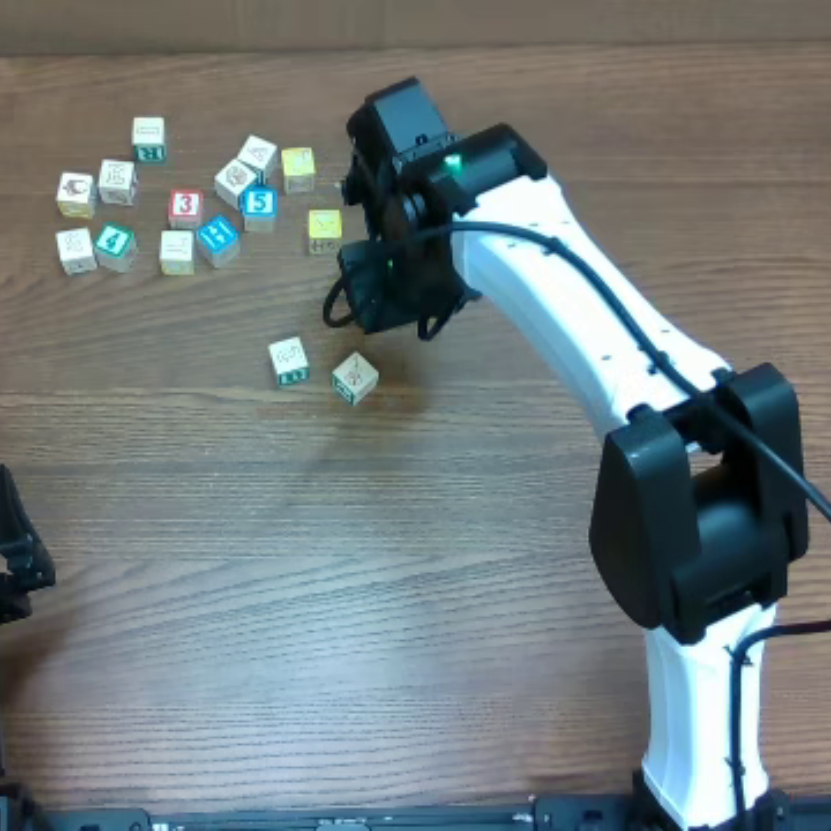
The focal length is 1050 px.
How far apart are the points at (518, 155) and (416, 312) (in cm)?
19.4
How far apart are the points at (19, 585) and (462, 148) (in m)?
0.416
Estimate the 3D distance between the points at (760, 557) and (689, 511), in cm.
5.9
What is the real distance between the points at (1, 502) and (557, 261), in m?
0.400
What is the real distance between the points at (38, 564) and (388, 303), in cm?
31.9
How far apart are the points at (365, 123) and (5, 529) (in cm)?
36.6
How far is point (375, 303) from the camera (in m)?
0.796
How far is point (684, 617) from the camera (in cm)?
53.4
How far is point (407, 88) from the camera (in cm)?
69.9
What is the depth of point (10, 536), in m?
0.696
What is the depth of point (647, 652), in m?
0.619
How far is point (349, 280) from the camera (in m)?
0.797
